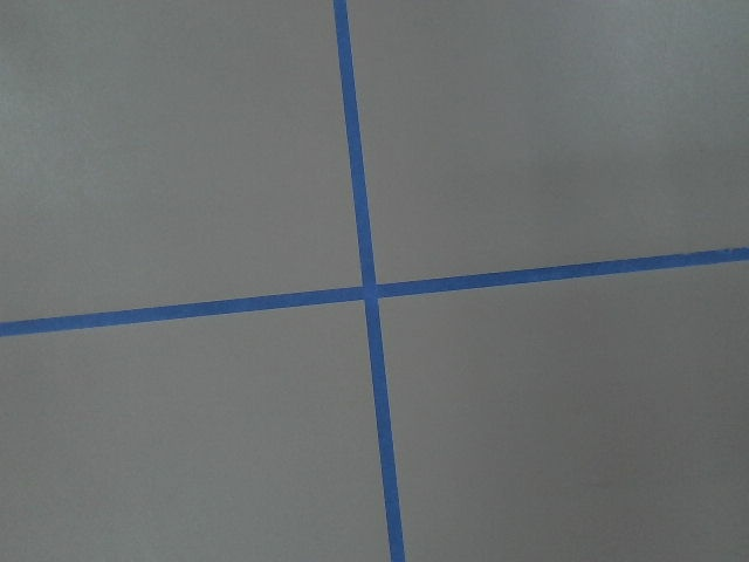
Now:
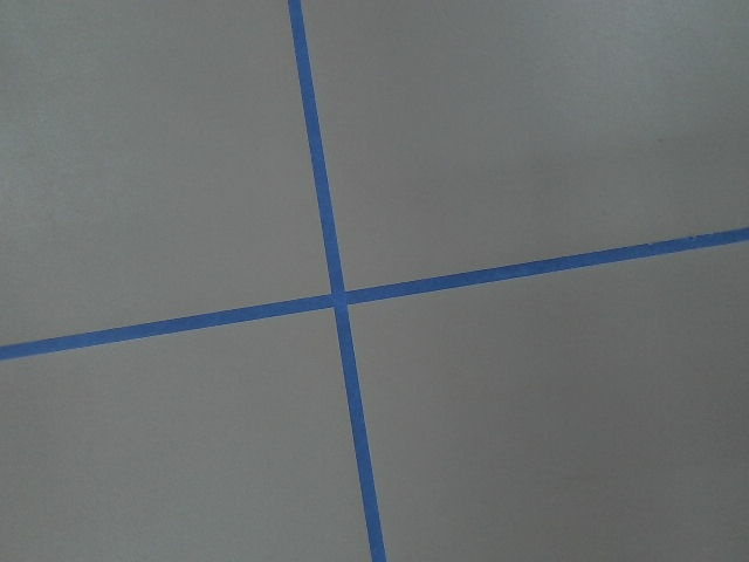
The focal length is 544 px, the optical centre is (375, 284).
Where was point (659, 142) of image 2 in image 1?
[700, 152]
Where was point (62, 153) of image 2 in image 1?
[95, 128]
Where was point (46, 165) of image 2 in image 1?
[78, 139]
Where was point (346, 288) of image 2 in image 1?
[378, 281]
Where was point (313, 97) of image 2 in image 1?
[353, 86]
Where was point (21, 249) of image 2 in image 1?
[49, 224]
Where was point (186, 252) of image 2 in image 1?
[217, 235]
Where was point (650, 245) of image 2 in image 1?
[685, 255]
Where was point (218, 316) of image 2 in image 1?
[246, 303]
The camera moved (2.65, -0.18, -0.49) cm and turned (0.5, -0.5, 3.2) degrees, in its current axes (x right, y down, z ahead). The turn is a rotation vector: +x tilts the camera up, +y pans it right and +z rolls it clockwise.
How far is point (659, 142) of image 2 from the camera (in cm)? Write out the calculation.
Same point in image 1: (700, 152)
Lens distortion: small
Corrected for the turn = (700, 152) rotated by (-0.5, 0.5, -3.2) degrees = (698, 138)
Shift in x = 698 - 659 = 39 px
Pixels from centre = 698 - 375 = 323 px
Depth = (focal length × move right - pixels from centre × move ahead) / shift = (544 × 2.65 - 323 × (-0.49)) / 39 = (1441.6 - (-158.27)) / 39 = 1599.87 / 39 = 41.0 cm
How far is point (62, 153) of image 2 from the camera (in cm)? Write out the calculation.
Same point in image 1: (95, 128)
Lens distortion: small
Corrected for the turn = (95, 128) rotated by (-0.5, 0.5, -3.2) degrees = (94, 149)
Shift in x = 94 - 62 = 32 px
Pixels from centre = 94 - 375 = -281 px
Depth = (focal length × move right - pixels from centre × move ahead) / shift = (544 × 2.65 - (-281) × (-0.49)) / 32 = (1441.6 - 137.69) / 32 = 1303.91 / 32 = 40.7 cm
